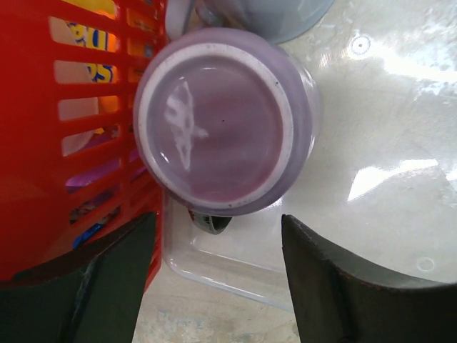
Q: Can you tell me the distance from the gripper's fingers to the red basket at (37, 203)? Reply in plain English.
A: About 8.0 cm.
